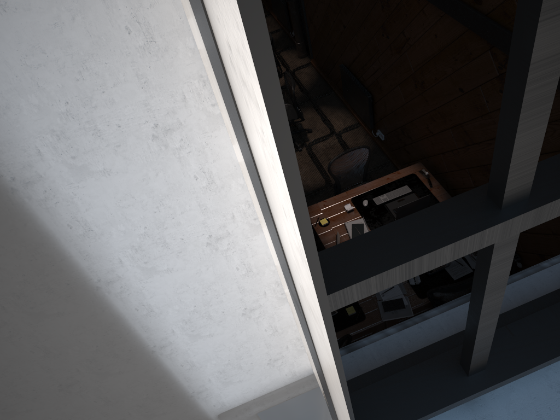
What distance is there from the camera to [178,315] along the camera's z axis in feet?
4.59

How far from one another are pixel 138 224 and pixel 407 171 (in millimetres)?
5097

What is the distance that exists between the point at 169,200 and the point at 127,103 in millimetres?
265

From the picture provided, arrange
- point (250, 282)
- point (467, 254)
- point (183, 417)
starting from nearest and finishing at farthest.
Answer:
point (467, 254) < point (250, 282) < point (183, 417)

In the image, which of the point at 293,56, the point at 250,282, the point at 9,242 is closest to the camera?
the point at 9,242

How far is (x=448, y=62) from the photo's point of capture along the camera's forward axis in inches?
183

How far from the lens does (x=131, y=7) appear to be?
2.65ft

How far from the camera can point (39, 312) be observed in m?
1.21

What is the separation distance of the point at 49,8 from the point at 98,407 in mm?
1280

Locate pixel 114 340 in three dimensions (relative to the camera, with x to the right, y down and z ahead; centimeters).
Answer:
(-47, 37, 138)

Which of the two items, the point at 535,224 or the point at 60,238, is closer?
the point at 535,224

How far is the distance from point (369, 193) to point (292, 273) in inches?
201

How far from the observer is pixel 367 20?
6077 mm

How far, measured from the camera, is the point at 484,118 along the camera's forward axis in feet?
14.5

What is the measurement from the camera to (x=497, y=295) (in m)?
1.20

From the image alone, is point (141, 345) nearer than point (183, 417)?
Yes

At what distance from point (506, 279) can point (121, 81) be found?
0.96 m

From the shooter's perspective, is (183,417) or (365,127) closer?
(183,417)

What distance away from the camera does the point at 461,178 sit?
5288mm

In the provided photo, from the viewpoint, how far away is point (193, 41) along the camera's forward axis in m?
0.88

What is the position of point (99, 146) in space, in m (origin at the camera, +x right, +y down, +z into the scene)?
(-0.36, -0.13, 0.96)

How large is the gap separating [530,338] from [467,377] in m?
0.25

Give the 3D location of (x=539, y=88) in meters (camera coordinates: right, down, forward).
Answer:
(0.40, -0.19, 0.75)
